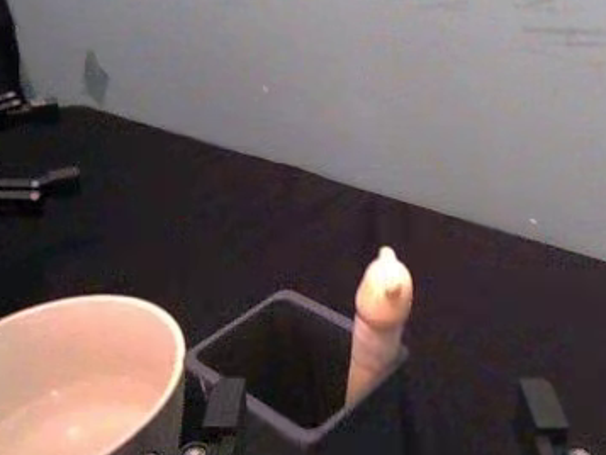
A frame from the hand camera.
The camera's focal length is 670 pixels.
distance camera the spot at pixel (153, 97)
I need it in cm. 80.8 cm
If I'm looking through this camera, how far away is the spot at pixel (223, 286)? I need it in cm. 50.0 cm
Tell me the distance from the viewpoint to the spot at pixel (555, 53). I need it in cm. 42.7 cm
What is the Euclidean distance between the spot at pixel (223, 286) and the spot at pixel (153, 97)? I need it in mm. 386 mm
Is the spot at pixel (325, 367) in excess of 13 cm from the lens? yes
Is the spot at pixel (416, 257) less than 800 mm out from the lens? yes
